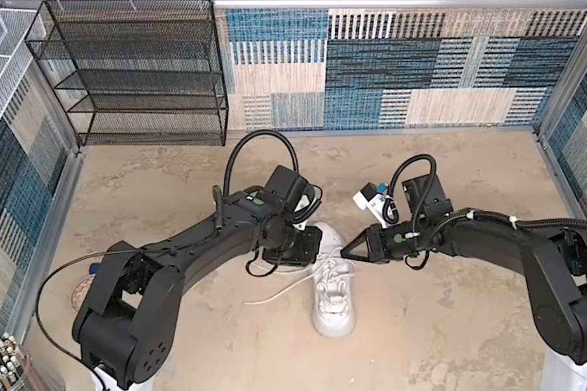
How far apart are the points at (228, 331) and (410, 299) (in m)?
0.351
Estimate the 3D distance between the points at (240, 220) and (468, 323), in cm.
52.0
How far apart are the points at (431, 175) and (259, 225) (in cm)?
32.2
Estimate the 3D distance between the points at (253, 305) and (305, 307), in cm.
10.0
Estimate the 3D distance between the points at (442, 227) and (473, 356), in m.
0.298
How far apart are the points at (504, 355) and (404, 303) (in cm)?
19.3
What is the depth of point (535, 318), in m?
0.566
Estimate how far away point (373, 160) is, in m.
1.187
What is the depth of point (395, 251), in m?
0.866
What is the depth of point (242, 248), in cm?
66.4
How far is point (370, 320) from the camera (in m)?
0.921
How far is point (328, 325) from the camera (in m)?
0.876
